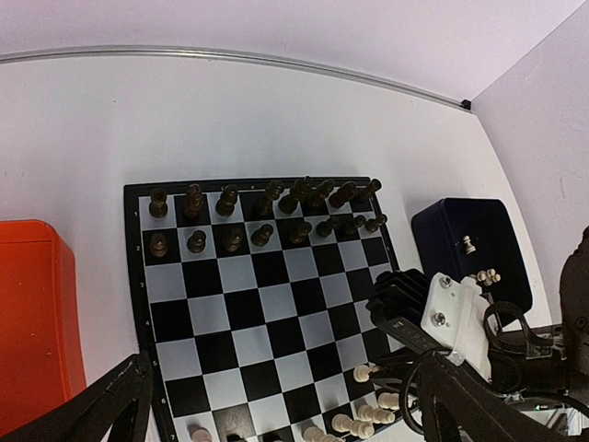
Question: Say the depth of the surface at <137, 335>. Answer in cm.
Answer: 21.9 cm

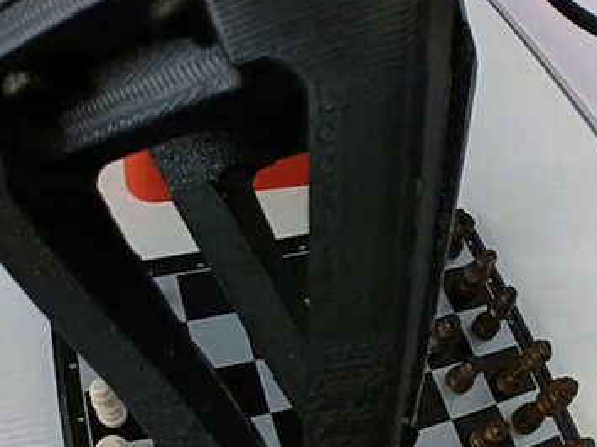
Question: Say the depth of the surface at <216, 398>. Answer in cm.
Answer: 7.0 cm

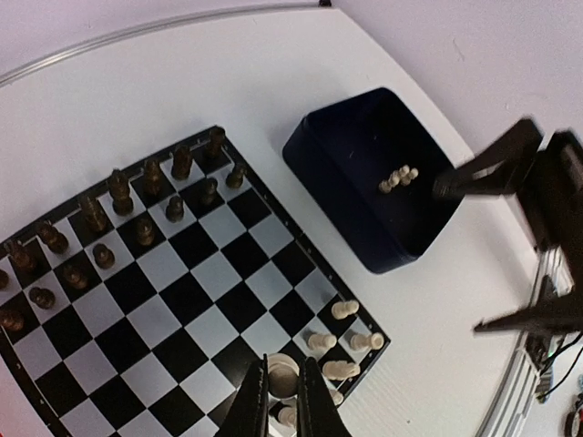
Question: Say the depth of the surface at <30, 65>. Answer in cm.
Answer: 27.4 cm

